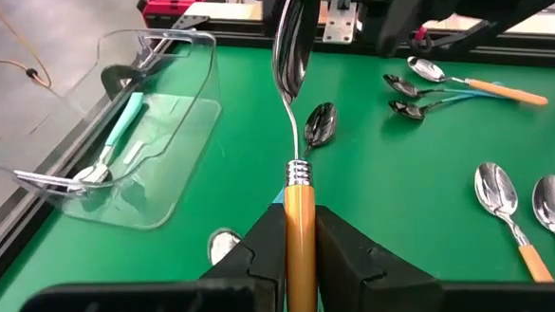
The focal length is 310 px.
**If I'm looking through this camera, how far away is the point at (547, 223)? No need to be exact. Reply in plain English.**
Close to 318 mm.

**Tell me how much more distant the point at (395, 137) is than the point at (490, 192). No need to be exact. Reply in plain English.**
Around 78 mm, I think.

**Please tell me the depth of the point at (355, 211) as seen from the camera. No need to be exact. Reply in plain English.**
It's roughly 344 mm from the lens.

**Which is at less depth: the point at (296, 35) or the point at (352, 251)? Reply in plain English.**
The point at (352, 251), it seems.

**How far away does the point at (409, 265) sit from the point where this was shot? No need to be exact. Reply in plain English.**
Maybe 64 mm.

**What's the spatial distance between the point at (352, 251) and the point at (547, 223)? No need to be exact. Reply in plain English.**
About 363 mm.

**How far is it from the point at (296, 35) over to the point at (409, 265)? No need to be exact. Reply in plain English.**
Just about 83 mm.

